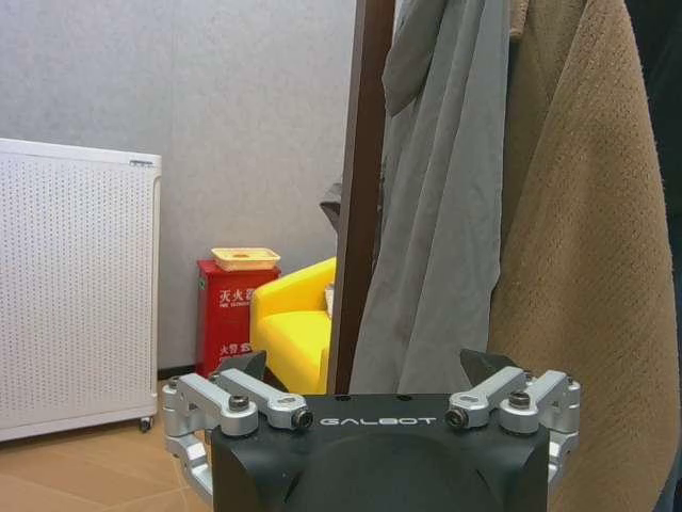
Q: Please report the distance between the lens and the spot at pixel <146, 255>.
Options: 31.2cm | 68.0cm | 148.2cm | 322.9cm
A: 148.2cm
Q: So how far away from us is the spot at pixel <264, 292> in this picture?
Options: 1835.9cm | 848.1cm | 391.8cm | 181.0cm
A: 181.0cm
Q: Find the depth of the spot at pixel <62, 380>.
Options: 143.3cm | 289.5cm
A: 143.3cm
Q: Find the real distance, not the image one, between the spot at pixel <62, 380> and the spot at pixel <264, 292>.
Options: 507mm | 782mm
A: 782mm
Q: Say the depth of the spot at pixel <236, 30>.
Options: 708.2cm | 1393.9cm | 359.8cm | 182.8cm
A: 182.8cm
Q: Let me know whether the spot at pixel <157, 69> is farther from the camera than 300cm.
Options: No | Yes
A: No
